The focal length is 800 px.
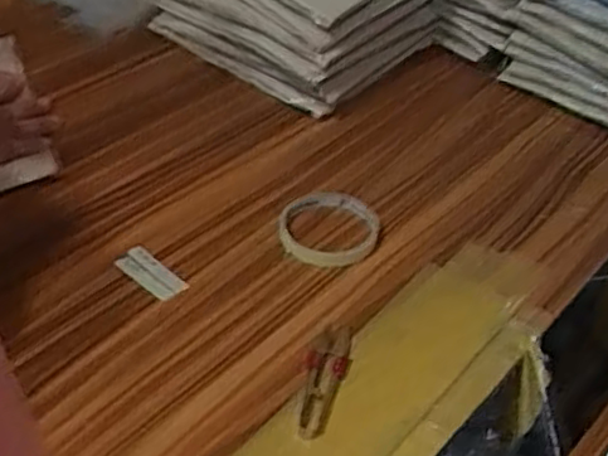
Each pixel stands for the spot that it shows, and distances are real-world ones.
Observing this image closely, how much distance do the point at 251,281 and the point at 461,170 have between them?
0.26 meters

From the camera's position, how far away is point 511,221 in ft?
2.43

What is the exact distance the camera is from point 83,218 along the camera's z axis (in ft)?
2.26

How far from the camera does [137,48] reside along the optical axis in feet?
3.12

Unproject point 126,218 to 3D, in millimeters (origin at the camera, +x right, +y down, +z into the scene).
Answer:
(-153, -8, 700)

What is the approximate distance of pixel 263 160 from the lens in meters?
0.79

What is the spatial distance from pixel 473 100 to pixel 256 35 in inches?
9.96

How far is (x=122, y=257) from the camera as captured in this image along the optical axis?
2.165 ft

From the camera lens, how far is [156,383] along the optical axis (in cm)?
57.3

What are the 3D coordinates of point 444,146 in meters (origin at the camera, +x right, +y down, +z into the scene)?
(0.143, -0.083, 0.815)

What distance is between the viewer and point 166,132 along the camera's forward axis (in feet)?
2.65

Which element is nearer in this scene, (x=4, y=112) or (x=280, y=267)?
(x=280, y=267)

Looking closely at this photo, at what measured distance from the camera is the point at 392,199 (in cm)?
74.9

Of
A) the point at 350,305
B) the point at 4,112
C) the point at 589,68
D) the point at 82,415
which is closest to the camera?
the point at 82,415

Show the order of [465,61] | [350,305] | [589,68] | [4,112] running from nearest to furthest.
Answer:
[350,305] < [4,112] < [589,68] < [465,61]

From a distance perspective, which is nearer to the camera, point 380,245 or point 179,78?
point 380,245

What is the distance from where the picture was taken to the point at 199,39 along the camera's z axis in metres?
0.91

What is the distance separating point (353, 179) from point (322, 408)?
10.68 inches

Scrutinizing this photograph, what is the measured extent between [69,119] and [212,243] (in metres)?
0.25

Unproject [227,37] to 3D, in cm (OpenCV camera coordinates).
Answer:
(-8.3, -20.6, 87.3)

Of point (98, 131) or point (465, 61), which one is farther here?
point (465, 61)

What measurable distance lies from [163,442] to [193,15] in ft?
1.72

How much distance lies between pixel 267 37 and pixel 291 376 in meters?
0.40
